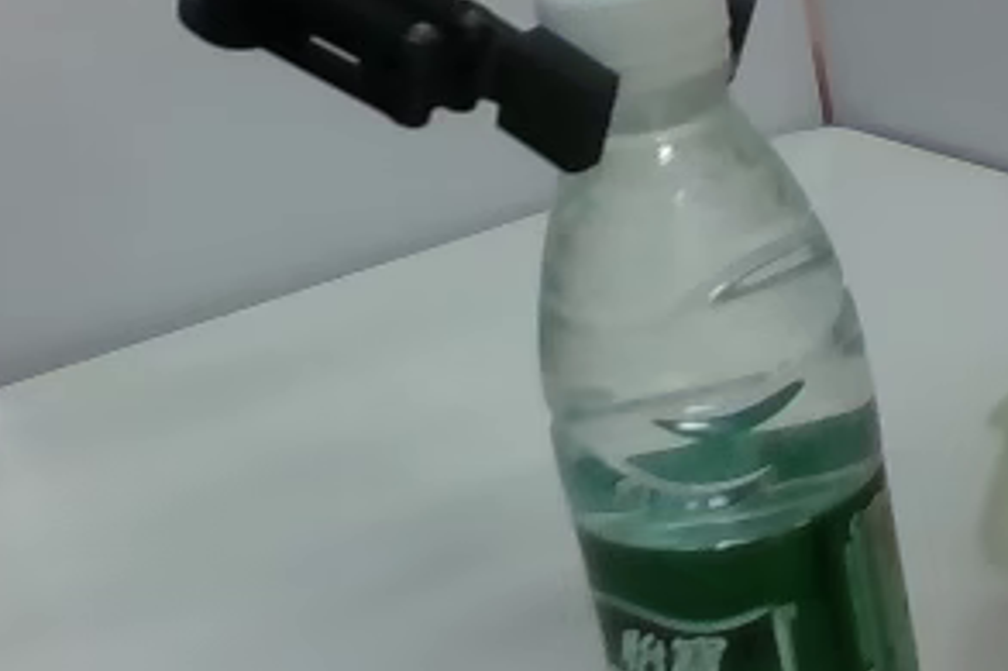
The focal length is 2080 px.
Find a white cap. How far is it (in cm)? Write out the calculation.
Pixel: (651, 18)
Edge pixels: (563, 37), (728, 4)
Size in the image = √((728 - 563)² + (37 - 4)²) = 168 px
Physical size ≈ 3.0 cm
Distance from the camera = focal length · physical size / size in the image = 2080 · 3.0 / 168 = 37.1 cm
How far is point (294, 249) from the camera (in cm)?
91.3
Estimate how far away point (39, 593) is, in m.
0.667
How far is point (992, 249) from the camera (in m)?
0.771
